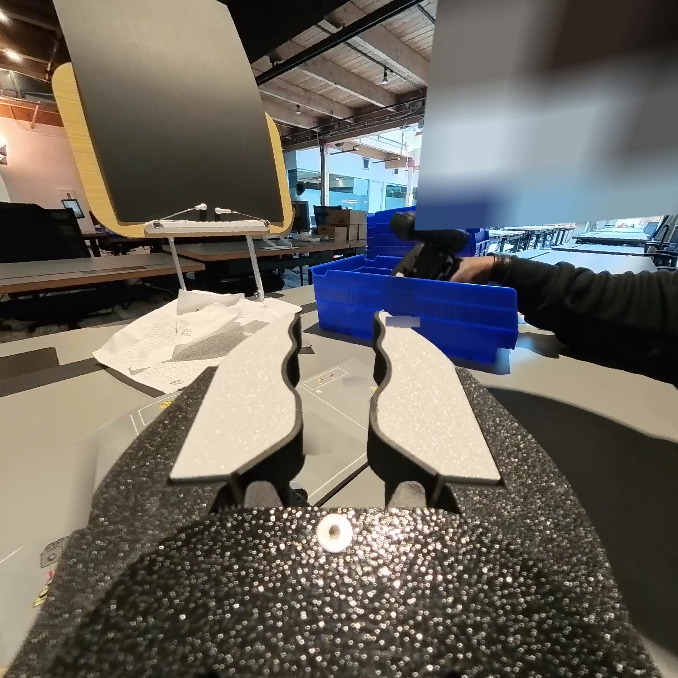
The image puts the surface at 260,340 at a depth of 10.5cm.
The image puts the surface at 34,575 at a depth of 14.0cm.
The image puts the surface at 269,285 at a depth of 230.5cm.
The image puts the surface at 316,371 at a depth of 35.1cm.
